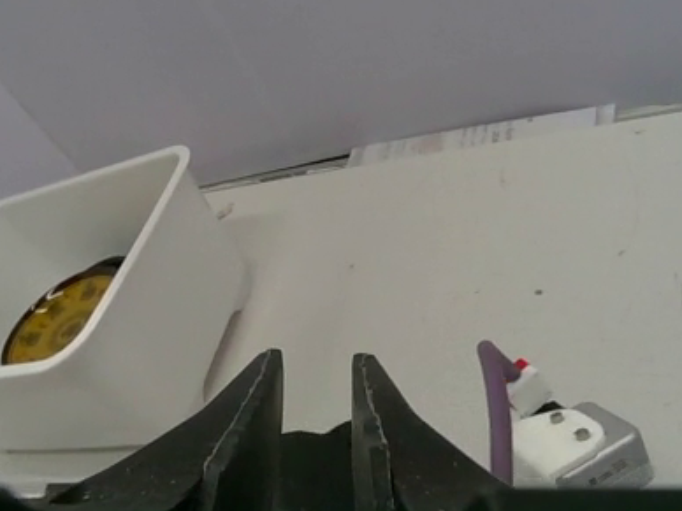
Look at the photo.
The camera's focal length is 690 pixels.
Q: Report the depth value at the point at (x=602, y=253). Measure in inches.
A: The point at (x=602, y=253) sits about 22.5 in away.
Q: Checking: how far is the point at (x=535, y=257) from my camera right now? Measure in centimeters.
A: I'd say 60.3 cm.
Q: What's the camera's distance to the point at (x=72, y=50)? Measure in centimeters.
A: Its depth is about 91.4 cm.
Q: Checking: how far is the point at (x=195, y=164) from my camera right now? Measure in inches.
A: The depth is 40.0 in.
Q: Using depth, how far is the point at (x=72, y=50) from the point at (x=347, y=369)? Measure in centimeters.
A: Looks like 59.7 cm.
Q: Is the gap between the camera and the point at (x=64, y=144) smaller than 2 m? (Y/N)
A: Y
